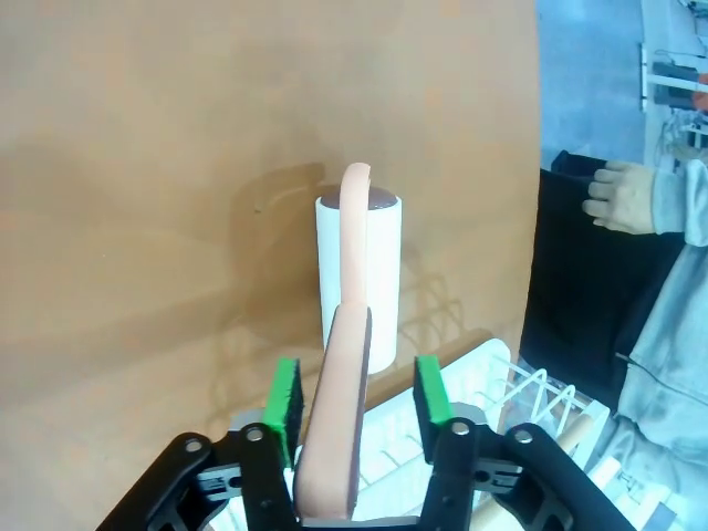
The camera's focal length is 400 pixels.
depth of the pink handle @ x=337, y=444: 107 millimetres
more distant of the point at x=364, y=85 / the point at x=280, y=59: the point at x=364, y=85
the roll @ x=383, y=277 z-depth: 194 millimetres
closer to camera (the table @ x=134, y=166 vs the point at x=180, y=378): the table @ x=134, y=166
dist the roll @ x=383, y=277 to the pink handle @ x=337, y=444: 101 millimetres
